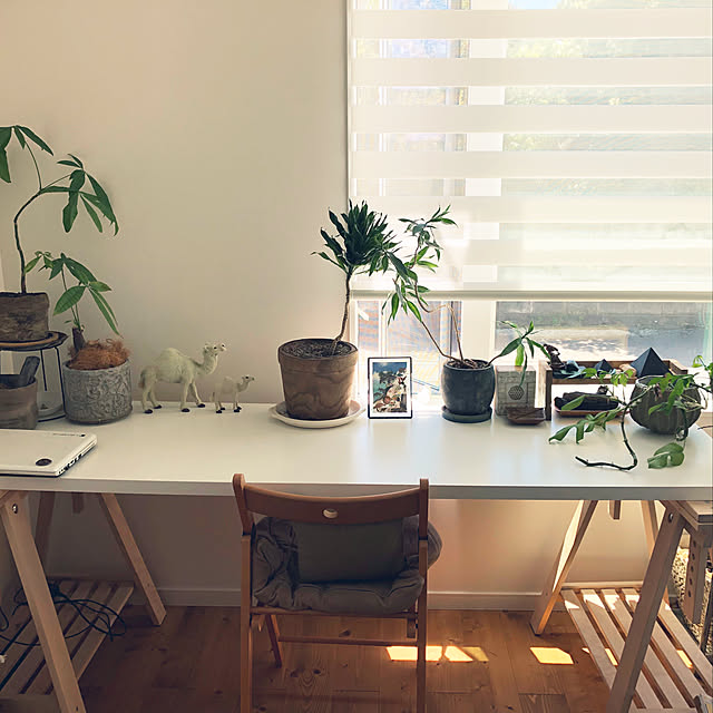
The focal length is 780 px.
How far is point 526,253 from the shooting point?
199 centimetres

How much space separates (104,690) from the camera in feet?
6.45

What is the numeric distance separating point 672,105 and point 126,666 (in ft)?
6.53

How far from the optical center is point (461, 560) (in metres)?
2.23

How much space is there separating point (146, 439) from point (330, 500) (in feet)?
1.88

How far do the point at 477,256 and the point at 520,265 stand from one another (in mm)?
115

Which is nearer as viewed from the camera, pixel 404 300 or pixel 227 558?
pixel 404 300

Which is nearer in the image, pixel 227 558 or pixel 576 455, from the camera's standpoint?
pixel 576 455

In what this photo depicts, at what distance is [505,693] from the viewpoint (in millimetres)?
1949

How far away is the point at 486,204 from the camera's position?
1964 millimetres

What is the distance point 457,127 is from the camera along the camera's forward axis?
192 cm

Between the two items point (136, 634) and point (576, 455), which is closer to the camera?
point (576, 455)

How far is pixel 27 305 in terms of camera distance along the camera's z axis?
1841 millimetres

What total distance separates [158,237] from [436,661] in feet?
4.37

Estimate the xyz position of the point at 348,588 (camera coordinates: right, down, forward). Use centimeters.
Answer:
(-2, 47, 156)

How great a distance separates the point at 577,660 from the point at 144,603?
1200mm

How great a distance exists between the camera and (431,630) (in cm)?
218

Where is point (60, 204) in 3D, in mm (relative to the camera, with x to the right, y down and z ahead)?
(-766, -394, 2020)

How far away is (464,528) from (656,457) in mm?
697

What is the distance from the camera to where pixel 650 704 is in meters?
1.74

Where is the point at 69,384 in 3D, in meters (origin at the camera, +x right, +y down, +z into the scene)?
(-0.69, 0.07, 1.87)
